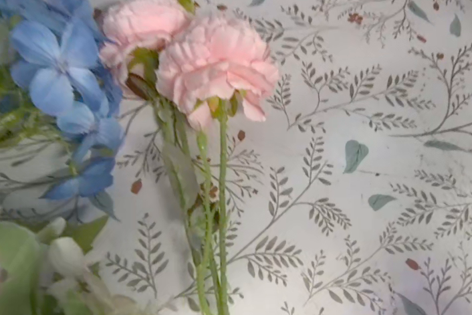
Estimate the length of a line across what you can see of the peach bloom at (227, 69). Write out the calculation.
Actual span ≈ 6.3 cm
Opposite edges: (185, 113), (259, 37)
Apparent span = √((259 − 185)² + (113 − 37)²) = 106 px
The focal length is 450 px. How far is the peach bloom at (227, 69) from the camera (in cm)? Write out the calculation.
Distance = focal length × actual span ÷ apparent span = 450 × 6.3 ÷ 106 = 26.7 cm
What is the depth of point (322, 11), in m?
0.416
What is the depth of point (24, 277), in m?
0.163
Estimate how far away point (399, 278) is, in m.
0.309
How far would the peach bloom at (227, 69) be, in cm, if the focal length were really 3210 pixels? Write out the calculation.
Distance = focal length × actual span ÷ apparent span = 3210 × 6.3 ÷ 106 = 190.8 cm
